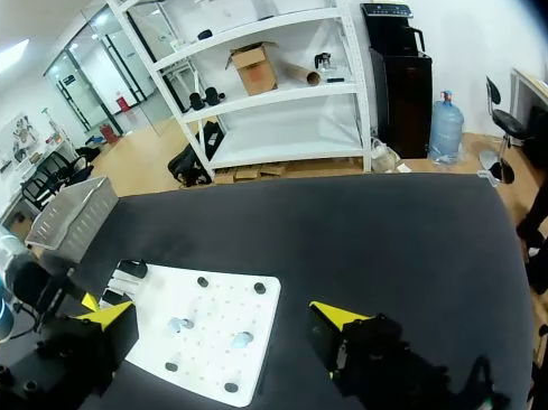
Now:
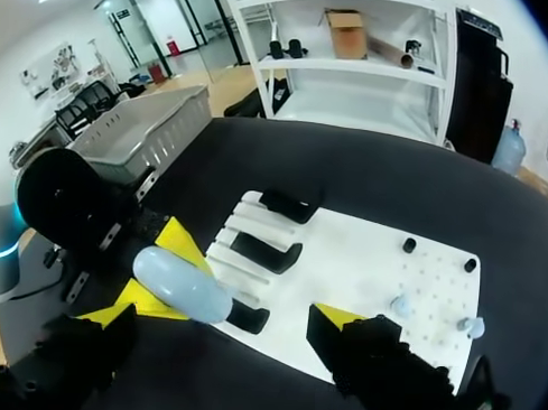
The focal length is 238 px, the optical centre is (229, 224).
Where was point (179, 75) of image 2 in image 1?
[130, 132]
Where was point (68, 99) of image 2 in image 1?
[31, 170]
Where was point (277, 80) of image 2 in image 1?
[211, 124]
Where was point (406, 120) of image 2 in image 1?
[334, 132]
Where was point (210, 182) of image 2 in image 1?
[108, 255]
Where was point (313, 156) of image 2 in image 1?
[165, 224]
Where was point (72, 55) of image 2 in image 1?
[28, 125]
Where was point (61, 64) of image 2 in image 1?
[19, 135]
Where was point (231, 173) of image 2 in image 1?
[119, 247]
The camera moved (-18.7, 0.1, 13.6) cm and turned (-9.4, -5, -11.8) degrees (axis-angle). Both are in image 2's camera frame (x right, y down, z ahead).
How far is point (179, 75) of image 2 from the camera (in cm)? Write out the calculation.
Match in image 1: (130, 132)
Lens distortion: too large to triangulate
Depth ≈ 354.9 cm
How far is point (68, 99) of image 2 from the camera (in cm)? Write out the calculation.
Match in image 1: (31, 170)
Lens distortion: too large to triangulate
Depth ≈ 279.8 cm
